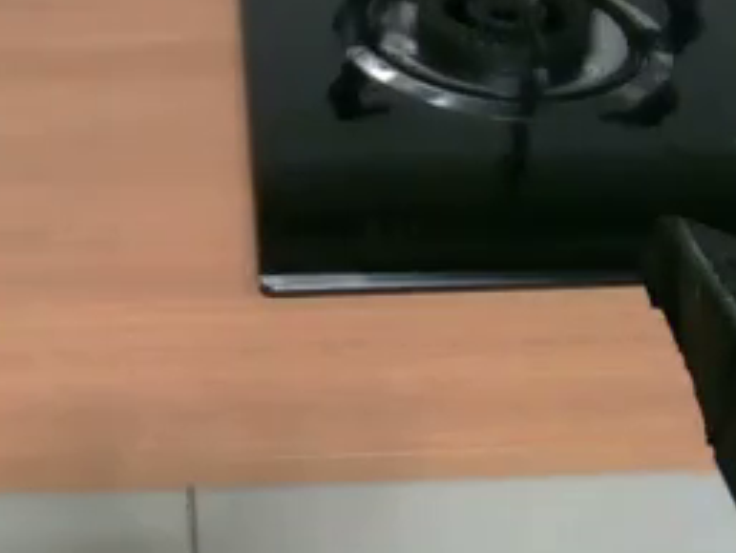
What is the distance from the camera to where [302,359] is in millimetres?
409

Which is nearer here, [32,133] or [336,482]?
[336,482]

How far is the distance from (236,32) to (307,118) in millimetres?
114

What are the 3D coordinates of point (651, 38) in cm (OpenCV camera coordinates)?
(18.0, -15.5, 63.6)

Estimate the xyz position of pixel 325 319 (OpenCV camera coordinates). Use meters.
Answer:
(-0.021, 0.019, 0.427)

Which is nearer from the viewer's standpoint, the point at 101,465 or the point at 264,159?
the point at 101,465

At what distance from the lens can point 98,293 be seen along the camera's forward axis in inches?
16.51

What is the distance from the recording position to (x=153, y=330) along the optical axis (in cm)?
40.8

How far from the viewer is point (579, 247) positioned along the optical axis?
478mm

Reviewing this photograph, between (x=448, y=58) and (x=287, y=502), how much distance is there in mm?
316

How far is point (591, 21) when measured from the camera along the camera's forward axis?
2.063 feet

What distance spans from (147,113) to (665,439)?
0.320 m

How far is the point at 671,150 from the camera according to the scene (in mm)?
548

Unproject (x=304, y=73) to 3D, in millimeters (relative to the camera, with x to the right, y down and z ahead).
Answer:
(-39, -123, 567)

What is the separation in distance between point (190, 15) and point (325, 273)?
10.32 inches

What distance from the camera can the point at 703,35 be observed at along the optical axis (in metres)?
0.646

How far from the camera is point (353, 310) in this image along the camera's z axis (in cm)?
43.2

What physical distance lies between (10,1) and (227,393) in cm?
38.4

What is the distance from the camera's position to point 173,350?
402 mm

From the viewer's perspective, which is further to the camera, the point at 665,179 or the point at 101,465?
the point at 665,179

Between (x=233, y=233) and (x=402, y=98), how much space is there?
0.152 metres
